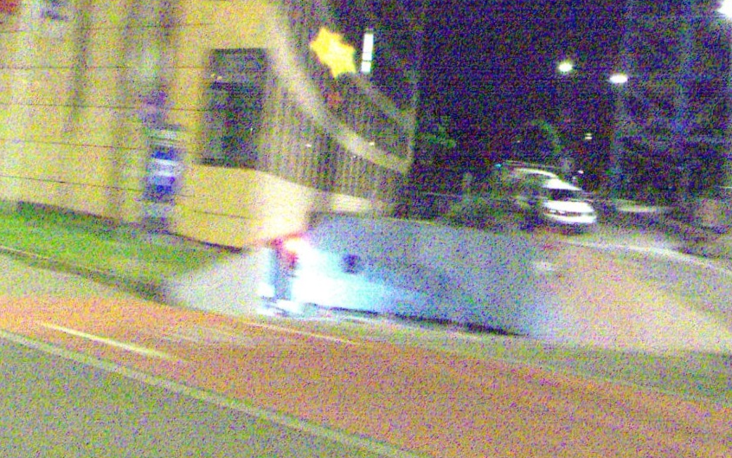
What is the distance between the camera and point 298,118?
25306mm

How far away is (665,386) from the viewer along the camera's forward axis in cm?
761

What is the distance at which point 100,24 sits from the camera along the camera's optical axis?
64.9 feet

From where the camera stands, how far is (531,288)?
24011 mm

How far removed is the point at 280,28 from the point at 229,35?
1.51 m

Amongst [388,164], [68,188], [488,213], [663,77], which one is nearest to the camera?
[68,188]

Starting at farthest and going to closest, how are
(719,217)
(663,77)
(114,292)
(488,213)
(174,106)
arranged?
(663,77) > (488,213) > (719,217) > (174,106) > (114,292)

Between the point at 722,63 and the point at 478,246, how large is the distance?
87.8 feet

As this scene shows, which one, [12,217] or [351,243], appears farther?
[351,243]

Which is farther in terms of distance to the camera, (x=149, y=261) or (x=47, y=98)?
(x=47, y=98)

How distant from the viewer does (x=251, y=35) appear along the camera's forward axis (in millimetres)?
17049

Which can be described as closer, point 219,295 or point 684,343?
point 684,343

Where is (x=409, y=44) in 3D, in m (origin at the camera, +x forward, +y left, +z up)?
(64.50, -3.41, 13.52)

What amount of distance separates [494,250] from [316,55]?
351 inches

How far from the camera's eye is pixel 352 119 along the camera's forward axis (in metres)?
44.3

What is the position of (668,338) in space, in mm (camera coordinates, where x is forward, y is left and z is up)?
(13389, -4851, -1679)

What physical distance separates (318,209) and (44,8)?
1672 cm

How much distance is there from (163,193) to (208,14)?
4373mm

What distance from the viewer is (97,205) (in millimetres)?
19640

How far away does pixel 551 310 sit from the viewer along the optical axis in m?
21.7

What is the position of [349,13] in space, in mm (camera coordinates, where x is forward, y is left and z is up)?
(39203, 723, 9556)

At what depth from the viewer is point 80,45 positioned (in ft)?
66.3

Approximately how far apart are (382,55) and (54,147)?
34923mm
